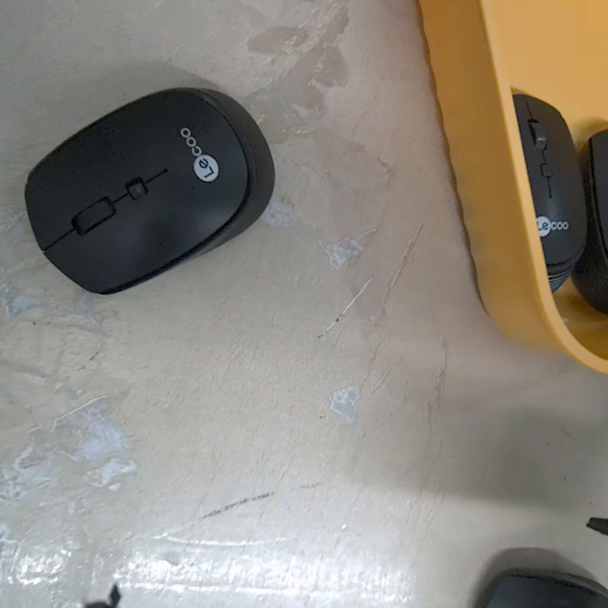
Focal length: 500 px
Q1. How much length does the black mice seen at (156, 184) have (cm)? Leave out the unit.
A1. 9

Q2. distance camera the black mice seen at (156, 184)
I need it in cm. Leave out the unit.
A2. 19

